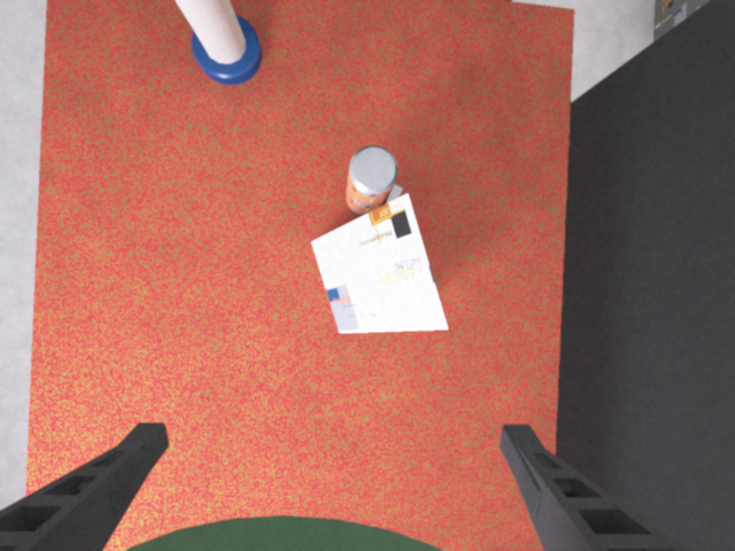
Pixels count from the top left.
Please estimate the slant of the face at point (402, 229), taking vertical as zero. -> About 33°
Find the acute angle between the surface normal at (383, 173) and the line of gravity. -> About 0°
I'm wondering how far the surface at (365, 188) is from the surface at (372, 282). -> About 0.110 m
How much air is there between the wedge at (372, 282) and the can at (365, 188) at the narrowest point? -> About 0.014 m
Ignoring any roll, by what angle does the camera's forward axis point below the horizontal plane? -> About 85°
